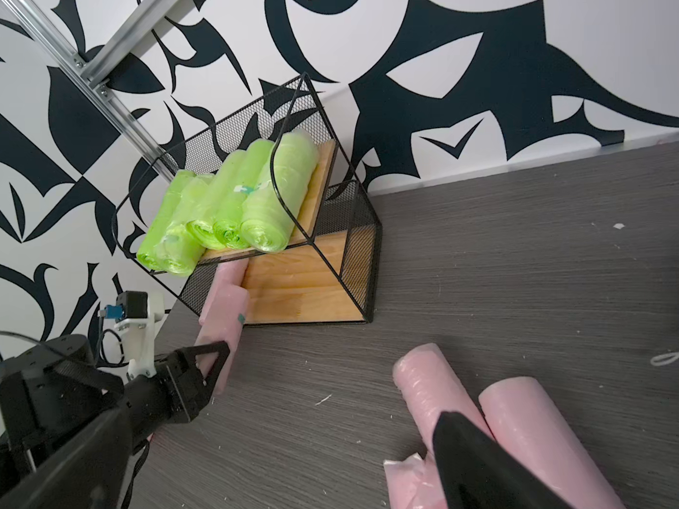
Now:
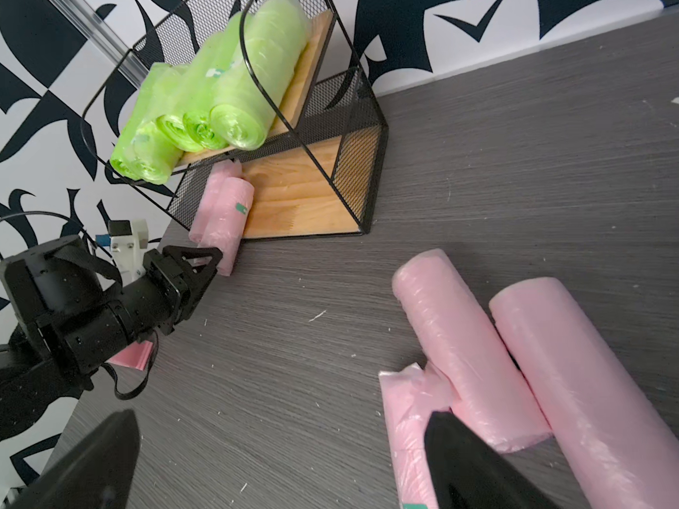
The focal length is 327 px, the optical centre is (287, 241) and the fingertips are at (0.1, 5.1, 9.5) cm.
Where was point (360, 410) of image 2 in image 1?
[367, 499]
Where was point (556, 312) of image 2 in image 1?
[536, 409]
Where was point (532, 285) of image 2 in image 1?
[515, 383]
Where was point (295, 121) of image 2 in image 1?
[311, 231]
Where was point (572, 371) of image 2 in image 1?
[553, 466]
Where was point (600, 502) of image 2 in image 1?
out of view
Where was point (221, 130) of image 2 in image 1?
[248, 238]
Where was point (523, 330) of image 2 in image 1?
[509, 424]
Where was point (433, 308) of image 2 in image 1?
[430, 400]
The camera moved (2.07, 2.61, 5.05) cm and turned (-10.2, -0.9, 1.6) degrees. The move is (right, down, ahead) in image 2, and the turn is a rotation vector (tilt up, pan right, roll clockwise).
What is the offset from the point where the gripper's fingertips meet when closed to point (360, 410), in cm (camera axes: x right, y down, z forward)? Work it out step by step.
Match in image 1: (367, 499)
Lens distortion: small
Corrected for the turn = (367, 499) rotated by (10.2, 0.9, -1.6) degrees = (369, 414)
Parallax in x = 369 - 360 = 9 px, too small to triangulate
Depth ≈ 29.5 cm
Right of the camera ≈ 6.7 cm
Down from the camera ≈ 14.3 cm
Offset = (right, down, depth) - fingertips = (6.7, 14.3, 29.5) - (0.1, 5.1, 9.5) = (6.6, 9.2, 20.0) cm
If I closed now, would that point be between the fingertips? no
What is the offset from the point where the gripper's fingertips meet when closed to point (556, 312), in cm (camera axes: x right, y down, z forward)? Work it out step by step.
Match in image 1: (536, 409)
Lens distortion: small, but non-square pixels can throw off triangulation
Depth ≈ 21.1 cm
Right of the camera ≈ 17.5 cm
Down from the camera ≈ 4.3 cm
Offset = (right, down, depth) - fingertips = (17.5, 4.3, 21.1) - (0.1, 5.1, 9.5) = (17.4, -0.8, 11.6) cm
If I closed now, would that point be between the fingertips? no
